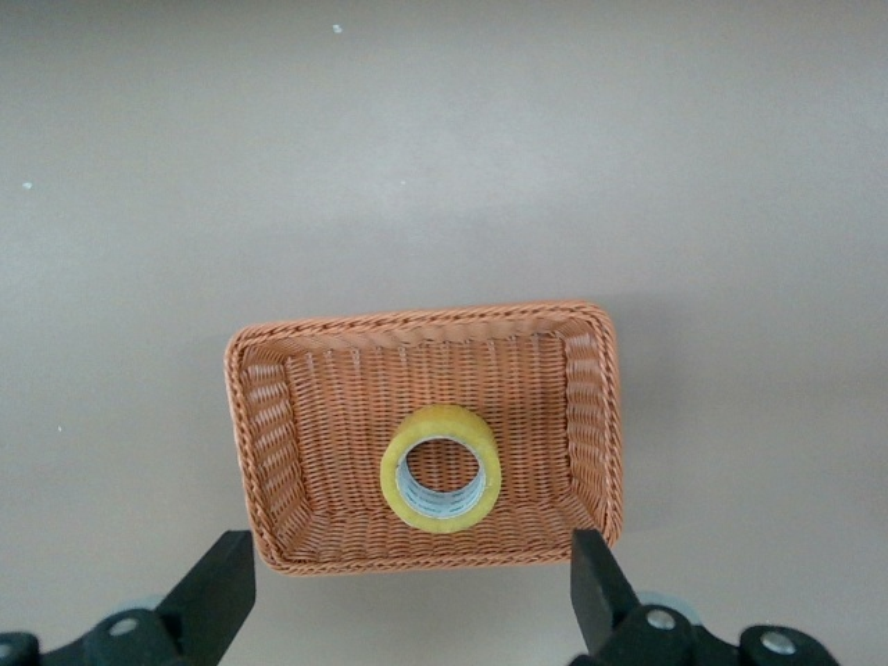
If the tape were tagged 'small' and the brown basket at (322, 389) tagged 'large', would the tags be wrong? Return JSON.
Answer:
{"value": "no"}
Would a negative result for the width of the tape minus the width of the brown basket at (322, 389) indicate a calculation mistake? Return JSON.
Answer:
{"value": "no"}
